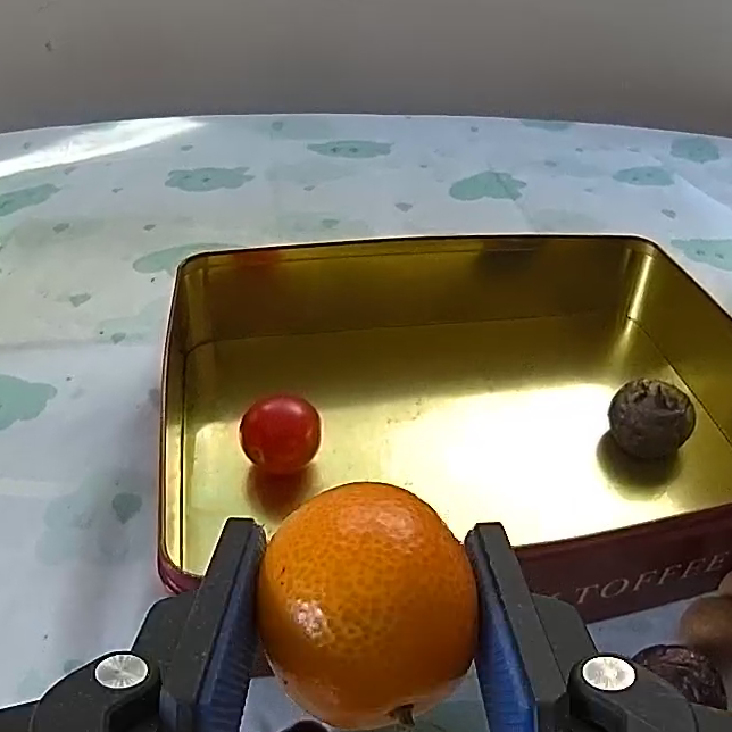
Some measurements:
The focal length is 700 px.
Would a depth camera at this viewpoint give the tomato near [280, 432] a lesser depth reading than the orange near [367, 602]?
no
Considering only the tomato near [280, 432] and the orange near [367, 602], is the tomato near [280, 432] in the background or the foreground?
the background
